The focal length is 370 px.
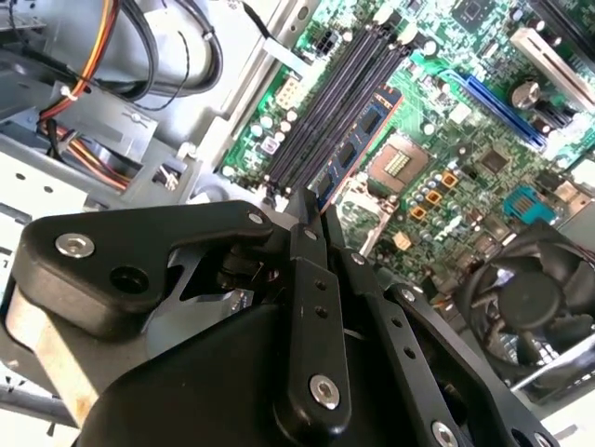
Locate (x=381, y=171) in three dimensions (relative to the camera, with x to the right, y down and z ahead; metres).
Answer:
(0.070, -0.042, 0.300)

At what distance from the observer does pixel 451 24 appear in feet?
0.812

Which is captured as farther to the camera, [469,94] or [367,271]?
[469,94]

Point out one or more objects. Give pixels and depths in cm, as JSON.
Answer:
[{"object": "ram", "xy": [358, 141], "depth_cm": 14.7}]

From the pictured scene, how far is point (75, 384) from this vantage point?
0.061 meters

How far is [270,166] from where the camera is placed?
290mm

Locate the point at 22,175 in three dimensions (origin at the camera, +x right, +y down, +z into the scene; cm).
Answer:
(-10.4, -1.8, 13.8)

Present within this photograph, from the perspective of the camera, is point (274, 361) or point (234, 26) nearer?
point (274, 361)

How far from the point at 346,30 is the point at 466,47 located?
0.088 meters

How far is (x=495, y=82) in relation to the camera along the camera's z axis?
0.269 m

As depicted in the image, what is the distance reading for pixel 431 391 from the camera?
72 millimetres

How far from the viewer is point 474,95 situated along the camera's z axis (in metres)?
0.262

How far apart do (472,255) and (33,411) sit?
34.9cm

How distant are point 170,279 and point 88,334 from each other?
0.087 ft

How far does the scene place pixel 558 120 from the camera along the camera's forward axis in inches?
10.99

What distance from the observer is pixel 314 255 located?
112 millimetres

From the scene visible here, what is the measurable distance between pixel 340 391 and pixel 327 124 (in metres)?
0.235

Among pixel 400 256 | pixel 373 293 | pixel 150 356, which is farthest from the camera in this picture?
pixel 400 256
